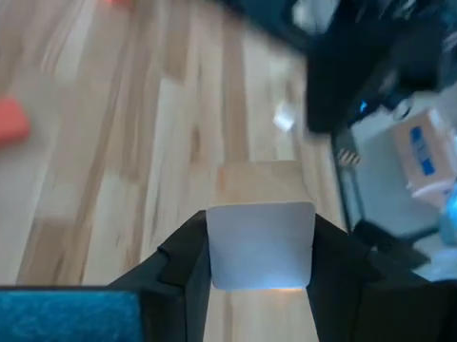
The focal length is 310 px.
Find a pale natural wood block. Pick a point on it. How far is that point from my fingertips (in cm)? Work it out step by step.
Where the fingertips would meet: pixel (256, 227), depth ≈ 11.0 cm
Pale natural wood block: pixel (260, 212), depth ≈ 8.4 cm
Forward = object depth - fingertip depth = 8.4 - 11.0 = -2.6 cm
Right of the fingertips ≈ -0.1 cm
Down from the fingertips ≈ -0.9 cm
Distance = √(forward² + right² + down²) = √((-2.6)² + (-0.1)² + (-0.9)²) = 2.8 cm
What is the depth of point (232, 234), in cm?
8.7
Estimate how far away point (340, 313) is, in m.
0.070
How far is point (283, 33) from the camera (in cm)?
55.9
